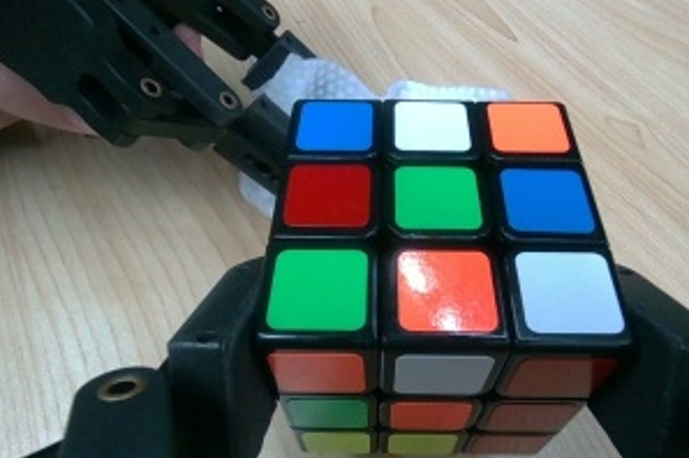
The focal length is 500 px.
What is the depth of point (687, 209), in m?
0.192
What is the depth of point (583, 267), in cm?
7.0
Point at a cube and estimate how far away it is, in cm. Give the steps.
Pixel: (440, 260)
Edge pixels: (264, 277), (616, 277)
Apparent size = 616 - 264 = 352 px
Physical size: about 4.9 cm
Distance = focal length * physical size / apparent size = 500 * 4.9 / 352 = 7.0 cm
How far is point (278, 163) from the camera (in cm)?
15.8
